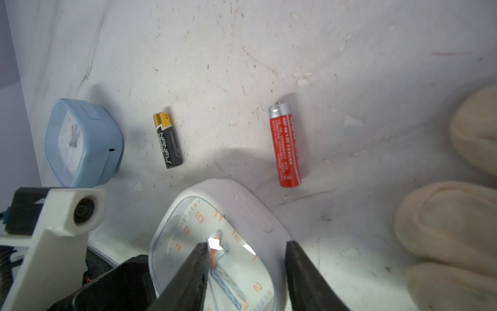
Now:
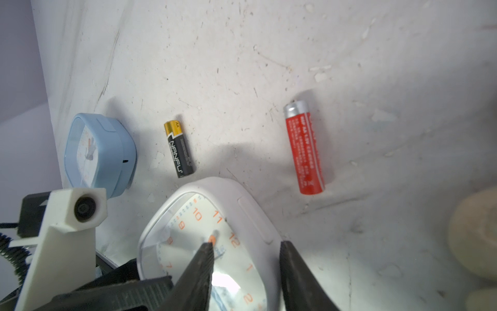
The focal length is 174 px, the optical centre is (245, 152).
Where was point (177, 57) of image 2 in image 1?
[167, 48]
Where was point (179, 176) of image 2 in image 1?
[168, 166]
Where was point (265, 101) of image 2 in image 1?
[252, 101]
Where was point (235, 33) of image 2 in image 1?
[225, 32]
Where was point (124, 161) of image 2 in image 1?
[110, 149]
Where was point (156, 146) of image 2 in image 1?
[144, 136]
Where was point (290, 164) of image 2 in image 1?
[272, 160]
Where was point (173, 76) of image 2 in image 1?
[163, 68]
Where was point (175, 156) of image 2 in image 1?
[164, 147]
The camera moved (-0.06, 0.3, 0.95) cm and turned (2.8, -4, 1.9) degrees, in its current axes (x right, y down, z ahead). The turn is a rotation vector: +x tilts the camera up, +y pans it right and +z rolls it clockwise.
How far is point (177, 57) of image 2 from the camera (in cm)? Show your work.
In image 1: (167, 48)
Lens distortion: small, but non-square pixels can throw off triangulation
Depth by eye ≈ 15.9 cm
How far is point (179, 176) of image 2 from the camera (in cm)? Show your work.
In image 1: (168, 166)
Lens distortion: small
With the camera's turn undone = (168, 166) rotated by (-2.8, 4, -1.9) degrees = (182, 176)
Parallax in x = 182 - 179 = 3 px, too small to triangulate
Depth by eye ≈ 15.7 cm
